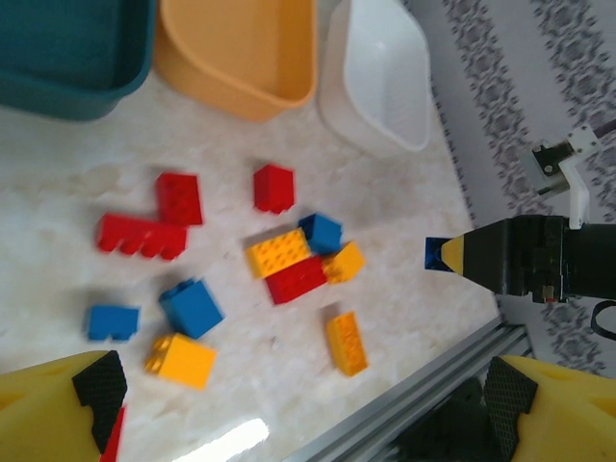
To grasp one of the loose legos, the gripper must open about 3.9 cm.
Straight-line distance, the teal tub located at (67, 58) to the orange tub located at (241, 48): 18.5 cm.
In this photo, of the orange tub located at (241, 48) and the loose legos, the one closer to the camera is the loose legos.
